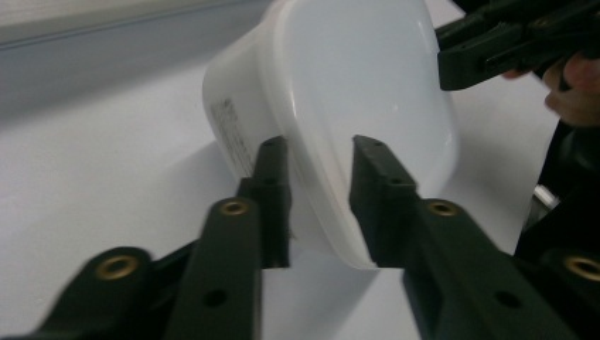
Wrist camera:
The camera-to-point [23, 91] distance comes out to 154 millimeters.
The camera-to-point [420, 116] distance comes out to 170 millimeters.
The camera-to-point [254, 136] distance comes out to 129 millimeters.
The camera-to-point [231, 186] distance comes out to 176 millimeters.
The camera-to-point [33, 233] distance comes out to 129 millimeters.
